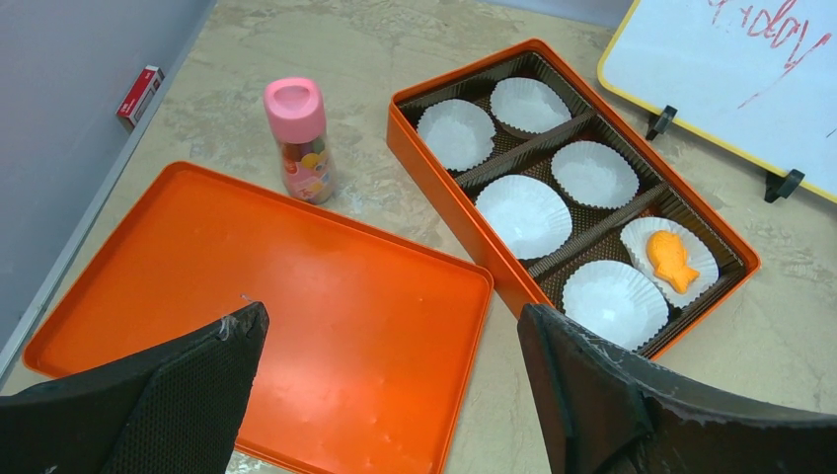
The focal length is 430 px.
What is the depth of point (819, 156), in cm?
44.6
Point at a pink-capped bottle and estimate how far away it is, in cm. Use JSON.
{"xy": [301, 138], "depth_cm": 31.8}
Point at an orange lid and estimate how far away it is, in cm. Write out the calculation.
Position in the image: (296, 296)
Opposite edges: (91, 260), (463, 397)
Size in the image = √((463 - 91)² + (397 - 260)²) = 396 px
True size ≈ 32.5 cm
Distance from the camera = focal length × true size / size in the image = 430 × 32.5 / 396 = 35.3 cm
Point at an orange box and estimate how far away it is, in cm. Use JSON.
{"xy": [449, 207], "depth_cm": 39.0}
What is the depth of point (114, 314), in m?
0.34
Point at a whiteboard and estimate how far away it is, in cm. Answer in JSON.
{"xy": [730, 69], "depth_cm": 44.8}
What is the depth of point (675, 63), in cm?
46.3
